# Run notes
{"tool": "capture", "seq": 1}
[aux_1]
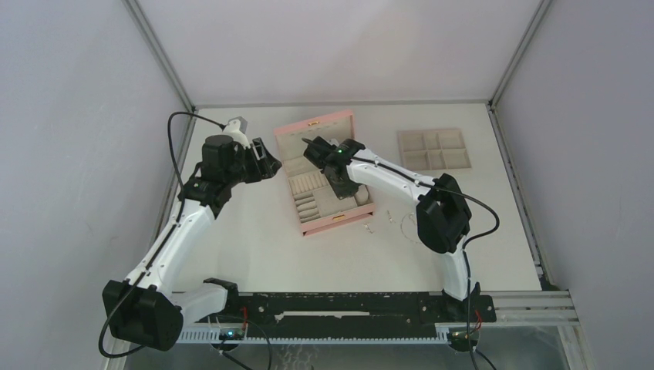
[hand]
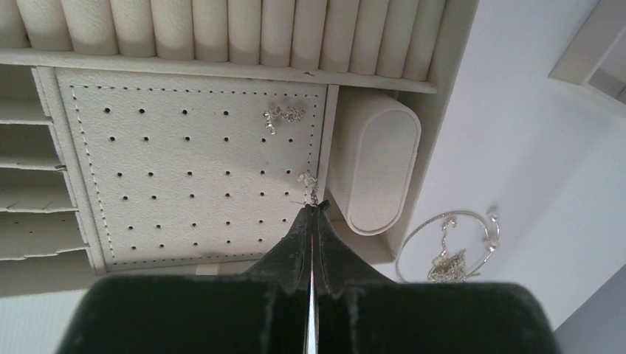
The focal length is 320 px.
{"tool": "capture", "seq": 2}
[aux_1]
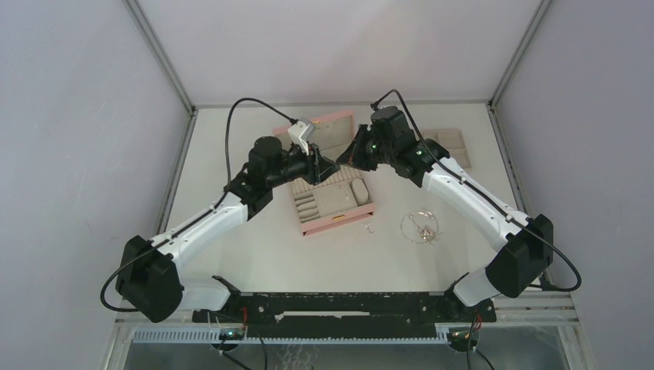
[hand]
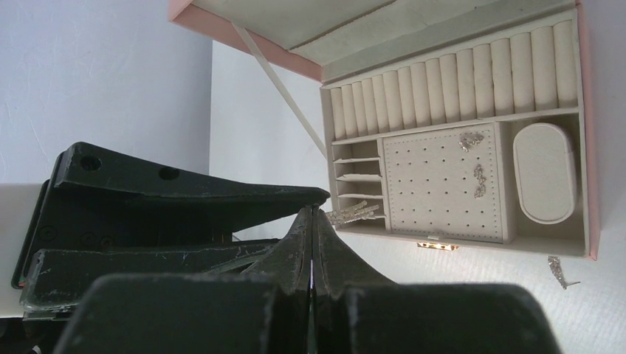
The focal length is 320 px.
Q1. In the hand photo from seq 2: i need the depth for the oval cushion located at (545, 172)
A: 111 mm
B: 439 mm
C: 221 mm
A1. C: 221 mm

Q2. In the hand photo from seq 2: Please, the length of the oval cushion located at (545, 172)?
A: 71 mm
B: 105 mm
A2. A: 71 mm

